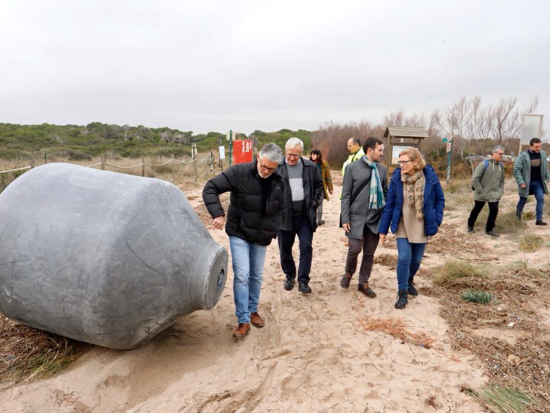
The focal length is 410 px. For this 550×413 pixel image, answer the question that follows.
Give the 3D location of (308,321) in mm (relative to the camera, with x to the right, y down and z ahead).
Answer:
(337, 1159, 4151)

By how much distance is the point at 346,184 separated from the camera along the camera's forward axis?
4.56 meters

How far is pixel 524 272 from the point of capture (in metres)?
5.08

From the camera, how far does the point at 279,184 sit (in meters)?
3.75

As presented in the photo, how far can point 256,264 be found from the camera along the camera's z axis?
3.79 metres

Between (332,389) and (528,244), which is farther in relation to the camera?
(528,244)

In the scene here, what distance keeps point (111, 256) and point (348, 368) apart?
1972mm

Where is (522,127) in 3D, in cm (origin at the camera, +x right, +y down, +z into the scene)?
(562, -179, 927)

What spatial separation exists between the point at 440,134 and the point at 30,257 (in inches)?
982

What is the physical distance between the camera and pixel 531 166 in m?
7.18

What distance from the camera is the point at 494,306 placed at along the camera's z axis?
13.9 feet

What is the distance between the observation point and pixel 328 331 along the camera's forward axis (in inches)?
154

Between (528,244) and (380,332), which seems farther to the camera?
(528,244)

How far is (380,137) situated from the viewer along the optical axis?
84.3ft

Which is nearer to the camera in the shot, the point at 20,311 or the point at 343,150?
the point at 20,311

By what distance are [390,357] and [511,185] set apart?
1114 centimetres

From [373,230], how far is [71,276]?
2.95 meters

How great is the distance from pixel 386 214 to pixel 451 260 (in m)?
1.93

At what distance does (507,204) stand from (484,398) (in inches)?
311

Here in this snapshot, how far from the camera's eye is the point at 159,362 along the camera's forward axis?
3315 mm

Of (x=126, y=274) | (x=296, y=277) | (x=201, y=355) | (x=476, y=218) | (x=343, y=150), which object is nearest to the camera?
(x=126, y=274)

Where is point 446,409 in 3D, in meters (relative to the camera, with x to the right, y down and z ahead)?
(1.15, 1.36, 2.75)

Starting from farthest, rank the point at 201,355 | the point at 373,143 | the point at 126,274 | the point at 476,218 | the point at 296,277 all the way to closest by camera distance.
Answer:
the point at 476,218, the point at 296,277, the point at 373,143, the point at 201,355, the point at 126,274
